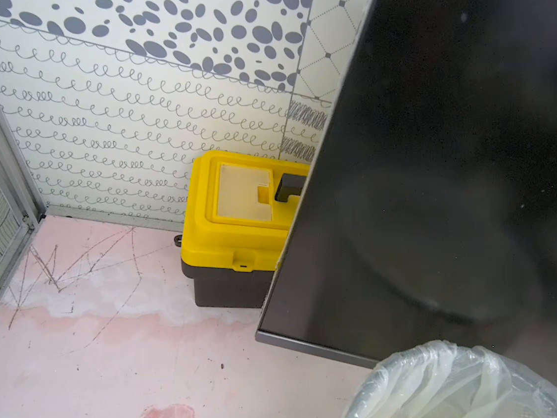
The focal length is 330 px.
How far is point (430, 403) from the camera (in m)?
0.311
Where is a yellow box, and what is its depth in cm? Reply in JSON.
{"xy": [235, 231], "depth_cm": 40.4}
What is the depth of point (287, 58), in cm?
43.6
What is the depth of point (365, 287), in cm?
25.7
